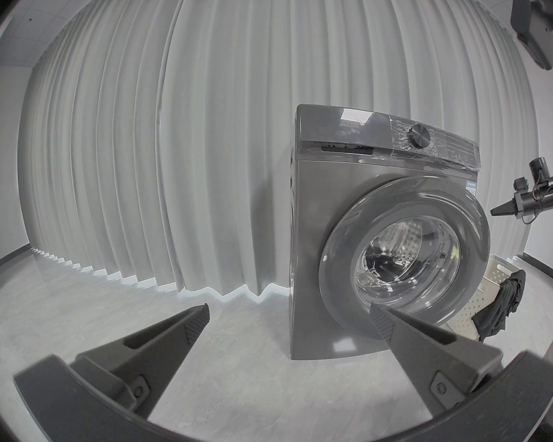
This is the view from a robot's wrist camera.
* **distance camera to point <341, 251>:** 38 cm
* **distance camera to point <330, 137>:** 33 cm
* **distance camera to point <296, 371>:** 53 cm
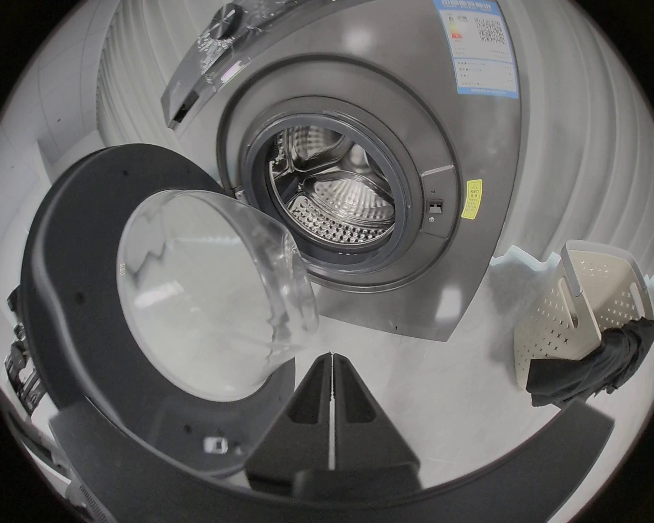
* **distance camera to the drum seen at <333, 197>:** 59 cm
* **distance camera to point <490, 236>:** 19 cm
* **distance camera to point <423, 135>:** 16 cm
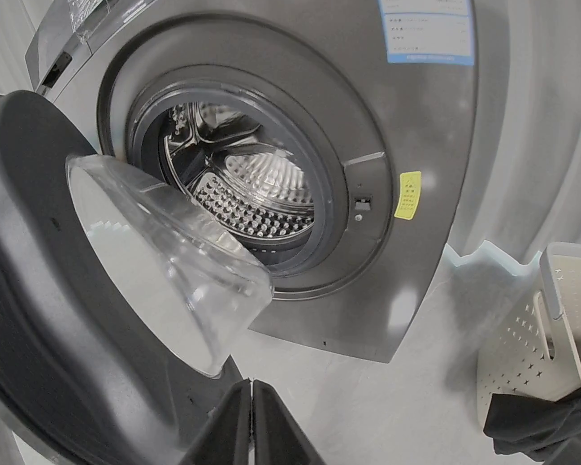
* **distance camera to point <261, 97>:** 21 cm
* **distance camera to point <262, 85>:** 21 cm
* **distance camera to point <340, 392>:** 50 cm
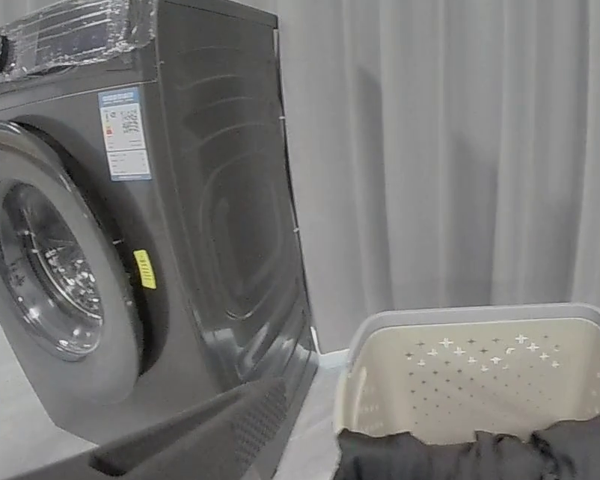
* **distance camera to point <566, 339>:** 51 cm
* **distance camera to point <138, 56>:** 45 cm
* **distance camera to point <328, 136>:** 86 cm
